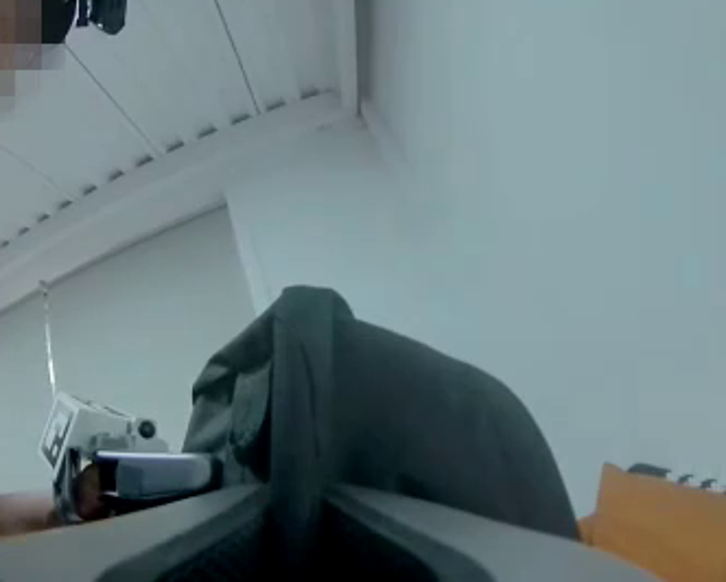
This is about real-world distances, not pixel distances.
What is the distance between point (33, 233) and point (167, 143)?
3.980ft

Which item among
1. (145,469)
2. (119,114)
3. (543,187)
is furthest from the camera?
(119,114)

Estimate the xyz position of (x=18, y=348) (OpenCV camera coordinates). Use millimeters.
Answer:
(-2519, 391, 1619)

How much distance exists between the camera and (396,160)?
1.737 meters

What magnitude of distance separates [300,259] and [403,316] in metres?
0.577

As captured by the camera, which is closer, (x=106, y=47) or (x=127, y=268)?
(x=106, y=47)

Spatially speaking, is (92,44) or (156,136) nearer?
(92,44)

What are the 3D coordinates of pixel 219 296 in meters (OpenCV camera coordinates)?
(-0.793, 0.023, 1.728)

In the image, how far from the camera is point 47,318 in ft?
5.549

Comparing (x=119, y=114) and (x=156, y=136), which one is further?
(x=156, y=136)

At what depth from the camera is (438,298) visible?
5.233 ft

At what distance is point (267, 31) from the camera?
138.2 cm

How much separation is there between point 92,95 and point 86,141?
1.042ft

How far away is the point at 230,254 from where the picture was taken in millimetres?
1805

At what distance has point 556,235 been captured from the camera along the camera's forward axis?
89.1 cm

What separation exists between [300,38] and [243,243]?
1.127m

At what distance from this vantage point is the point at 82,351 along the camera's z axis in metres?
1.629

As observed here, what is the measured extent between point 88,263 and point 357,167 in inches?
74.88

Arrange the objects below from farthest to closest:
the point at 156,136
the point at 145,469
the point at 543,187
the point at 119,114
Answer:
the point at 156,136, the point at 119,114, the point at 543,187, the point at 145,469

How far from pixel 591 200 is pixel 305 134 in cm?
162.4

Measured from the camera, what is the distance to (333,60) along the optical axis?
66.83 inches

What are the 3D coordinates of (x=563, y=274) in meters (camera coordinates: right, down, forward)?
(0.567, -0.052, 0.906)

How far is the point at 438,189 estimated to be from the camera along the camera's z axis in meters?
1.494
